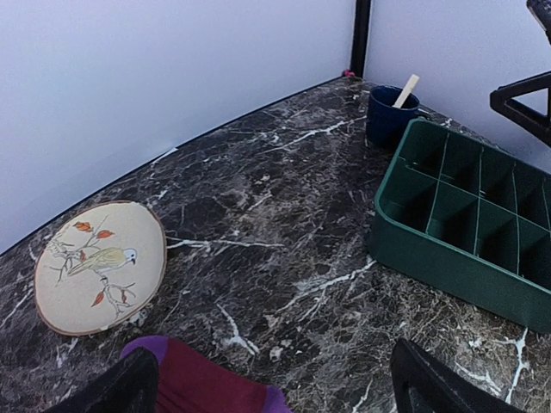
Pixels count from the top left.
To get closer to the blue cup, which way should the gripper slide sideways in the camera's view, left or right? Right.
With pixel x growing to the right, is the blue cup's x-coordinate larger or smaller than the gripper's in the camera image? Larger.
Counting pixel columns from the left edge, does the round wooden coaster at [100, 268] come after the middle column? No.
